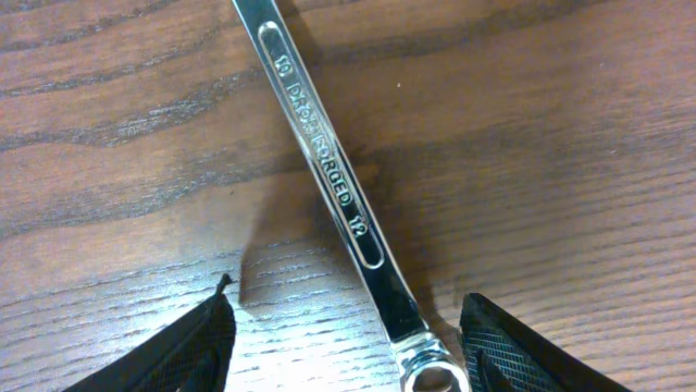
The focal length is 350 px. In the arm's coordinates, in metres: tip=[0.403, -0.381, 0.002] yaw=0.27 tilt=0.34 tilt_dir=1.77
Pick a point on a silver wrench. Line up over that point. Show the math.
Silver wrench: at (431, 371)
Spot straight below the gripper: (343, 309)
Error right in the picture: about 0.025 m
Error up in the picture: about -0.015 m
Picture right, in the arm's axes = (cos(yaw), sin(yaw)) = (cos(0.27), sin(0.27)) = (0.964, 0.267)
Picture up, in the arm's axes = (-sin(yaw), cos(yaw)) = (-0.267, 0.964)
Move = error right * picture right + error up * picture up = 0.025 * (0.964, 0.267) + (-0.015) * (-0.267, 0.964) = (0.028, -0.008) m
Goal = tip + move = (0.403, -0.381) + (0.028, -0.008) = (0.431, -0.389) m
Length of the move = sqrt(0.028^2 + (-0.008)^2) = 0.029 m
Lined up before moving (within 0.02 m)? 0.029 >= 0.02, so no
